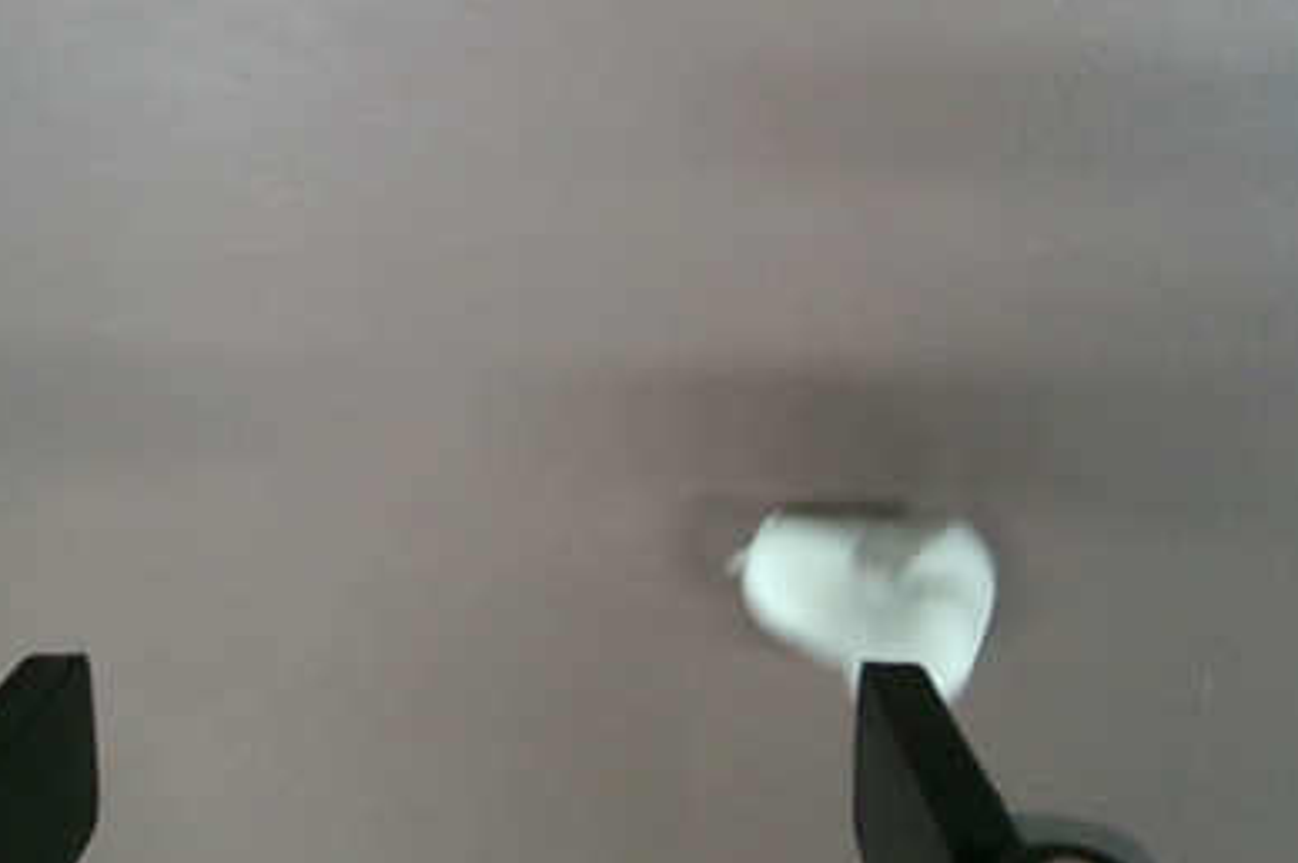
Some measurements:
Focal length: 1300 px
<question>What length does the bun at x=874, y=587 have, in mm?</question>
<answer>69</answer>
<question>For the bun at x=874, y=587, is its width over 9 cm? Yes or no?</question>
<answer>No</answer>
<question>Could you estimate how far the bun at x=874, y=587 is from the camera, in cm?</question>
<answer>33.1</answer>
